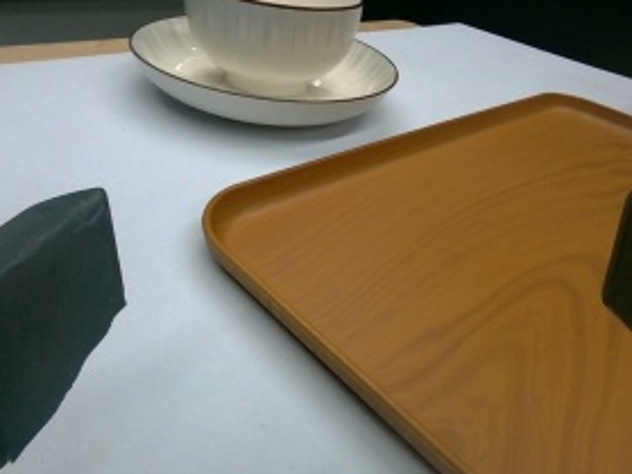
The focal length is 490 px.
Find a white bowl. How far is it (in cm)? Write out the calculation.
Location: (272, 19)
Opposite edges: (188, 19), (349, 46)
Size in the image = sqrt((349 - 188)^2 + (46 - 19)^2) = 163 px
Real size: about 9.9 cm
Depth = focal length * real size / size in the image = 490 * 9.9 / 163 = 29.8 cm
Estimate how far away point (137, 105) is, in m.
0.31
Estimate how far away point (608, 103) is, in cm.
47.8
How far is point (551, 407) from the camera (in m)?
0.16
